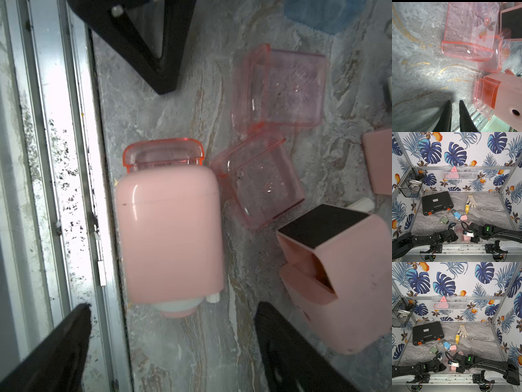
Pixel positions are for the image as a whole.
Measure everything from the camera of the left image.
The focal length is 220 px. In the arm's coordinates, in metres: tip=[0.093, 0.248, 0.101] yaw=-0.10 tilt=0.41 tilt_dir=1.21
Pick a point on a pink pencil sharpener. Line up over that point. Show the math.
Pink pencil sharpener: pixel (169, 237)
Spot straight below the gripper: (171, 286)
Offset right in the picture ≈ -0.002 m
Offset up in the picture ≈ 0.026 m
Picture right, in the arm's axes = (cos(yaw), sin(yaw)) = (cos(-0.10), sin(-0.10)) = (0.995, -0.100)
Picture up, in the arm's axes = (-sin(yaw), cos(yaw)) = (0.100, 0.995)
Move = offset right × picture right + offset up × picture up = -0.002 × (0.995, -0.100) + 0.026 × (0.100, 0.995) = (0.001, 0.026) m
Goal = tip + move = (0.093, 0.248) + (0.001, 0.026) = (0.094, 0.274) m
Length of the move = √(0.001² + 0.026²) = 0.026 m
Lined up already (within 0.02 m)? 0.026 ≥ 0.02, so no
